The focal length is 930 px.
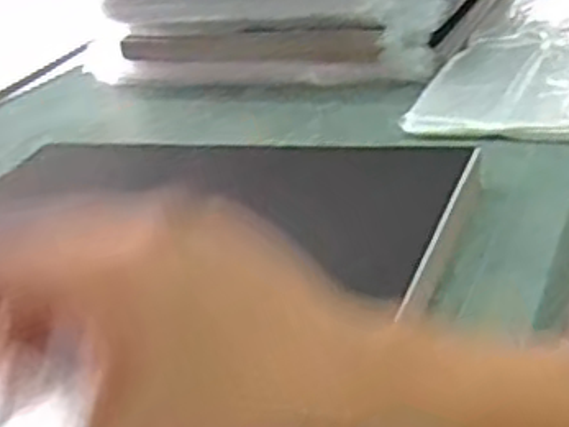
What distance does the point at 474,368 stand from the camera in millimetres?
257

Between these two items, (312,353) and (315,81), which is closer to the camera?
(312,353)

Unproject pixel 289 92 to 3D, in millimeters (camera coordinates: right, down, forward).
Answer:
(8, -163, 1271)

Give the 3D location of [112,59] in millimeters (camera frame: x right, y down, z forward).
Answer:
(-248, -230, 1458)

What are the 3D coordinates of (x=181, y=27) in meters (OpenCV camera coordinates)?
(-0.135, -0.252, 1.299)

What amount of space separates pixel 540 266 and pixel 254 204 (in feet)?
1.028

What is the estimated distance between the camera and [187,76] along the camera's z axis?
1.391 m

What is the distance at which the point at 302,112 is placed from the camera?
119.8 cm

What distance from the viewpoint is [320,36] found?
4.035 feet

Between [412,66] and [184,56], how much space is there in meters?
0.340

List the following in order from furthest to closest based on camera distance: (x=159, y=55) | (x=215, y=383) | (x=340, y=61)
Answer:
(x=159, y=55) → (x=340, y=61) → (x=215, y=383)

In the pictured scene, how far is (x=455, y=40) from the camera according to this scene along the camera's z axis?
1.264m

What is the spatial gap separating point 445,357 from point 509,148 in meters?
0.761

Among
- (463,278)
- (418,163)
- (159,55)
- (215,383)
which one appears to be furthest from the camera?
(159,55)

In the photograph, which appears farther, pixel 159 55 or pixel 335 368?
pixel 159 55

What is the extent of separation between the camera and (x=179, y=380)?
251mm

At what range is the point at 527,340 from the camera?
747 millimetres

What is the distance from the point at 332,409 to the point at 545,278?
22.79 inches

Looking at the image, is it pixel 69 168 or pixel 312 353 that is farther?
pixel 69 168

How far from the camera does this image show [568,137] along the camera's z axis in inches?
38.26

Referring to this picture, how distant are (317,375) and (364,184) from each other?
72.2cm

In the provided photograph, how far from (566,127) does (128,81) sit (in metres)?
0.719

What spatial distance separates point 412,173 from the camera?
954 mm
